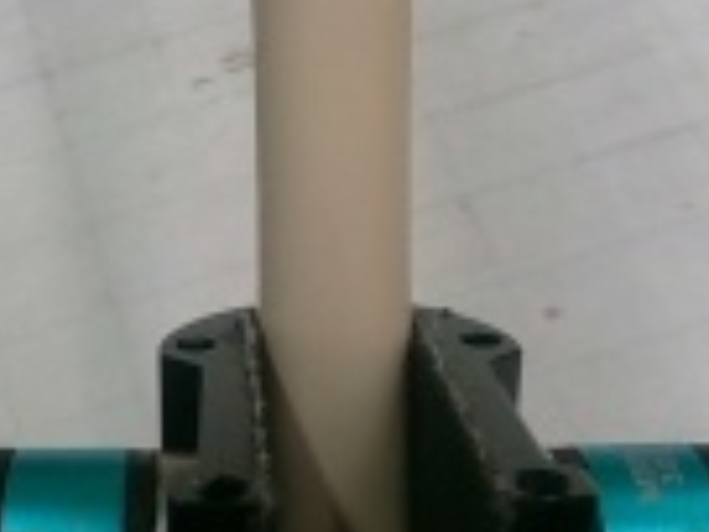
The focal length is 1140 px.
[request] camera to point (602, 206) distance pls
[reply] It's roughly 22.7 cm from the lens.
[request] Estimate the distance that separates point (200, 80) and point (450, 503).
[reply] 17.1 cm
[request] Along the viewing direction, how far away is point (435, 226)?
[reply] About 22.5 cm.
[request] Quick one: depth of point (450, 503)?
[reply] I'd say 8.4 cm.
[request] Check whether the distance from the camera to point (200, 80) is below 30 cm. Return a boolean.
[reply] True
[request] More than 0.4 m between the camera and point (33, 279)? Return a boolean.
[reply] False
